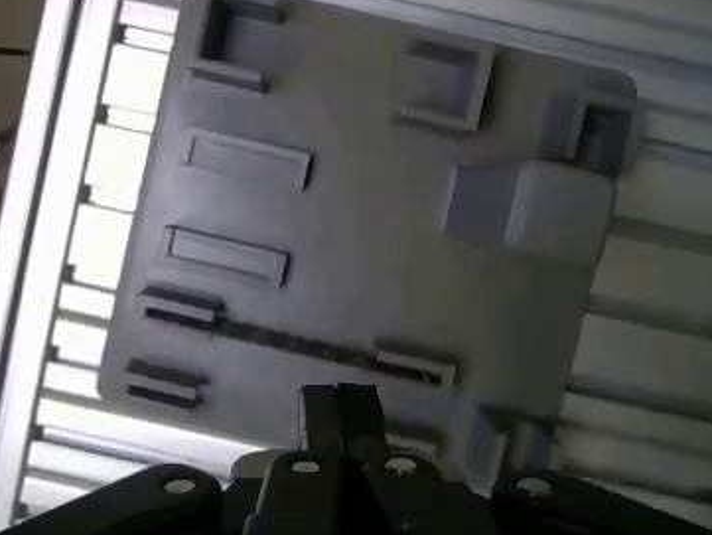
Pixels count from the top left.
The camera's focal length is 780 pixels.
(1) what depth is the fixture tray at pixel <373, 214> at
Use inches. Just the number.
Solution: 14
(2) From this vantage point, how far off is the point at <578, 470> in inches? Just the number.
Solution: 16
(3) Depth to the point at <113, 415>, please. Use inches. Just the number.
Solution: 15
